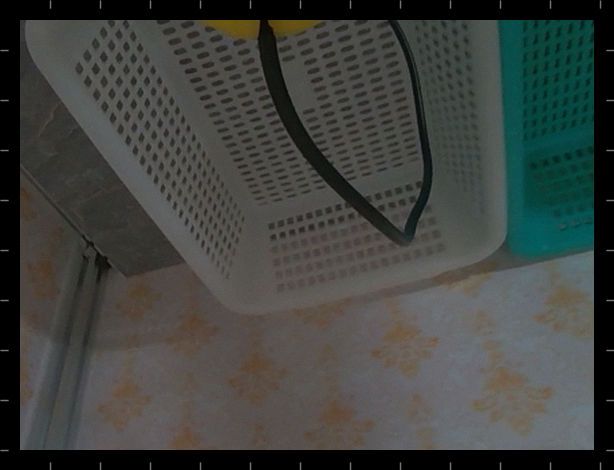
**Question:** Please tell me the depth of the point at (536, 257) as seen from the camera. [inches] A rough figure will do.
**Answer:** About 19 in.

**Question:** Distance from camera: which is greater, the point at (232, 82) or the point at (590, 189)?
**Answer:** The point at (590, 189).

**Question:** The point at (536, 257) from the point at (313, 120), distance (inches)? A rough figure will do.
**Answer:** About 9 in.

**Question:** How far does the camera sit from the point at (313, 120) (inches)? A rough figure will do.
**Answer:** About 19 in.

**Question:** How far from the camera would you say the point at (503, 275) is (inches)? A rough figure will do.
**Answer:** About 20 in.

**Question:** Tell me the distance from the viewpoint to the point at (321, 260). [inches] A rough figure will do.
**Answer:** About 21 in.

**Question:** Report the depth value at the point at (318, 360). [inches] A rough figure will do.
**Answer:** About 20 in.

